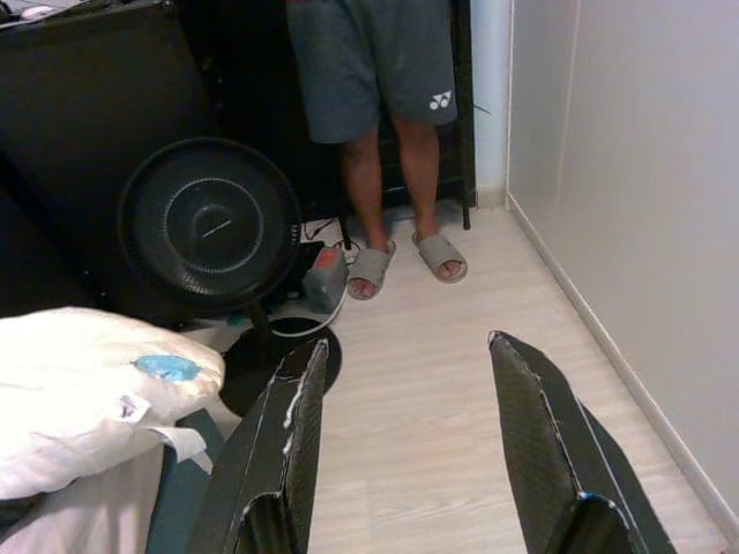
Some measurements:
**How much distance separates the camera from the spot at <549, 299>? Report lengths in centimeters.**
127.2 cm.

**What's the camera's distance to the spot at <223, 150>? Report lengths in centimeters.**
90.5 cm.

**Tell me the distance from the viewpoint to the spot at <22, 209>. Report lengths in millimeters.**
1053 mm.

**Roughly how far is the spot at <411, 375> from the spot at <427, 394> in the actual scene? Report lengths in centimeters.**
6.9 cm.

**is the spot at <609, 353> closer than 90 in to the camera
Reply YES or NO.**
YES.

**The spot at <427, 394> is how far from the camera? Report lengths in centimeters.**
110.7 cm.

